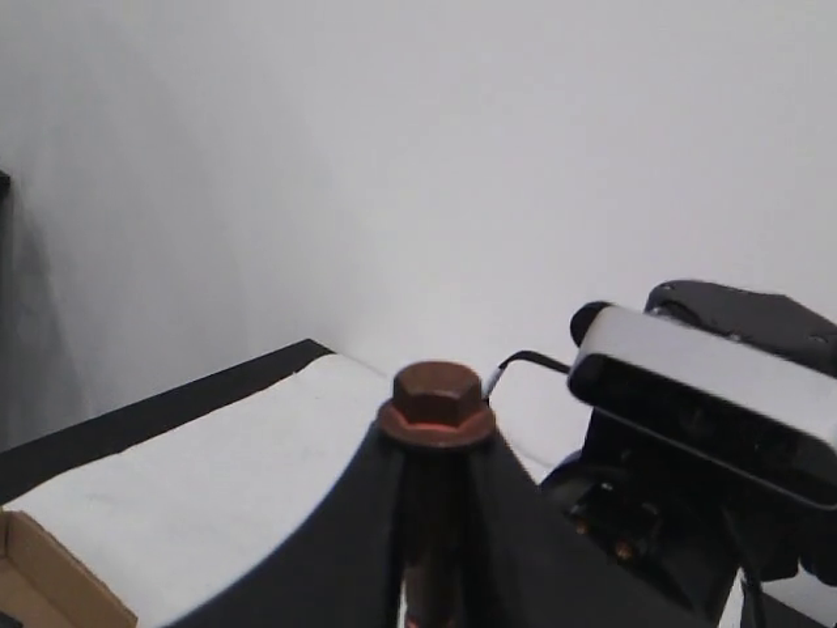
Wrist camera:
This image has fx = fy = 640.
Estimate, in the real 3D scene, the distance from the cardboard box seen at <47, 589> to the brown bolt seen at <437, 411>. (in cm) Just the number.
51

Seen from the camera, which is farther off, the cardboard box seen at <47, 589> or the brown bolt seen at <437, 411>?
cardboard box

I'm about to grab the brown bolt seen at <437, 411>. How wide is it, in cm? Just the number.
2

